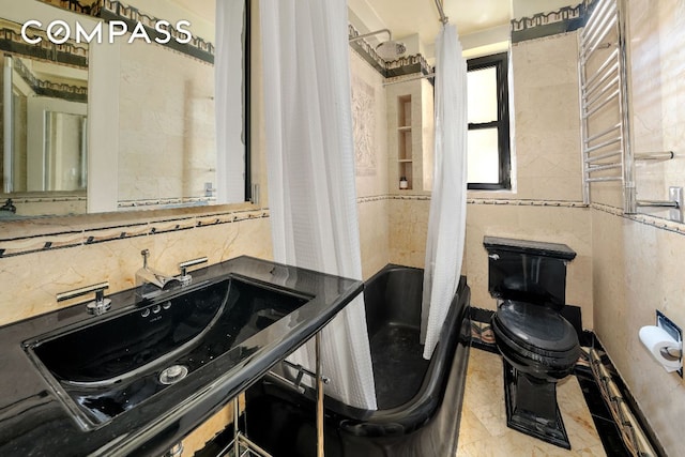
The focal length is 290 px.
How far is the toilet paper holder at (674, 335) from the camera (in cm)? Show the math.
Endpoints: (656, 310), (682, 375)
Physical size: about 23.8 cm
Size in pixels = sqrt((682 - 656)^2 + (375 - 310)^2) = 70 px
Distance from the camera = focal length * physical size / size in pixels = 290 * 23.8 / 70 = 98.6 cm
